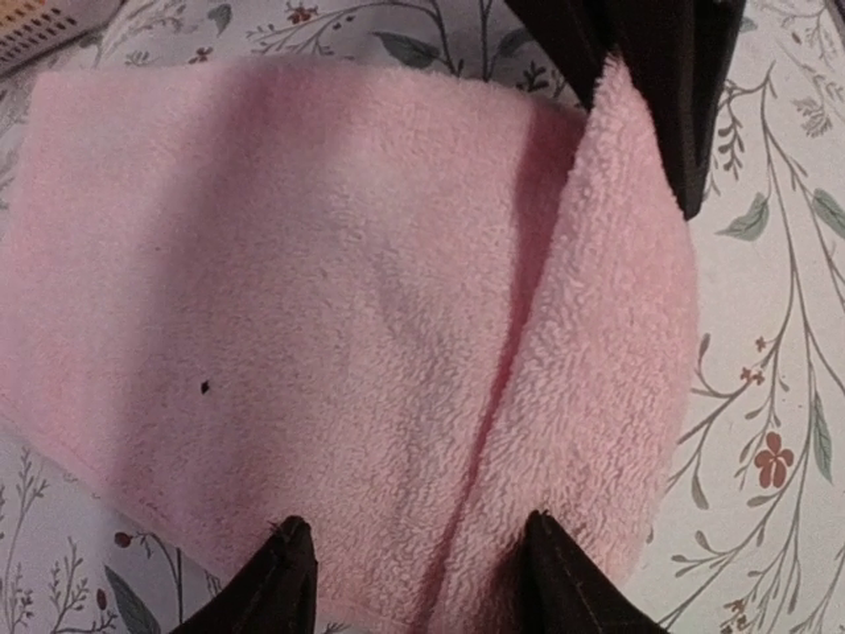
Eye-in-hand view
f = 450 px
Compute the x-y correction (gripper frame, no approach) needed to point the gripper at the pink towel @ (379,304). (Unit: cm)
Left 1 cm, up 4 cm
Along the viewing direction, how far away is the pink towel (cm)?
About 11 cm
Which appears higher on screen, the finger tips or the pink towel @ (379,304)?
The pink towel @ (379,304)
